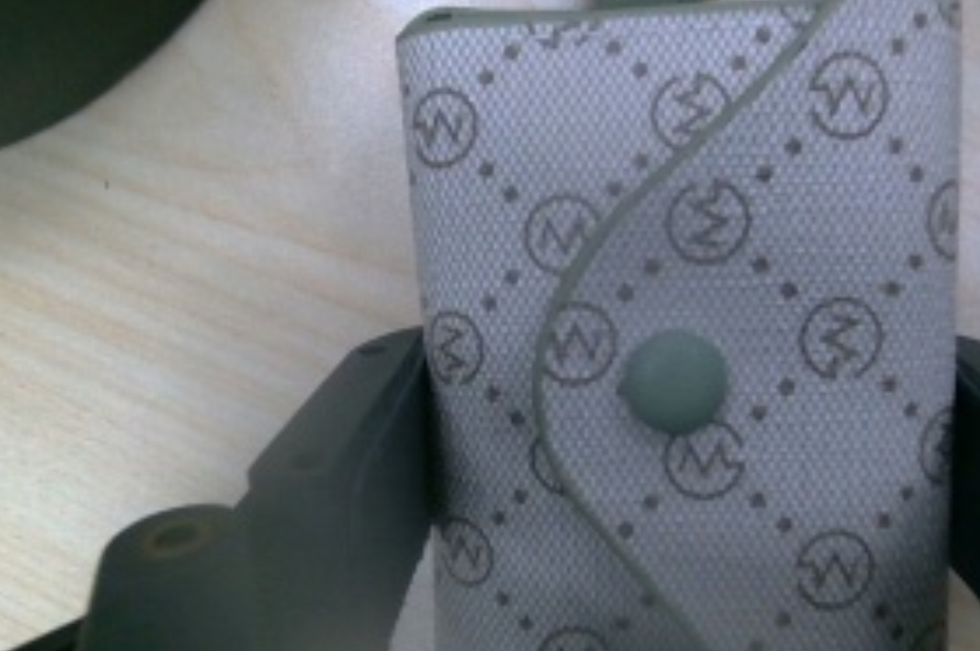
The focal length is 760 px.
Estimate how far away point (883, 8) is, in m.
0.075
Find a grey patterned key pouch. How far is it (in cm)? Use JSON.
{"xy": [687, 348], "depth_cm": 7.6}
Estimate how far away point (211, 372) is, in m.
0.109
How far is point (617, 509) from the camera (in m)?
0.078
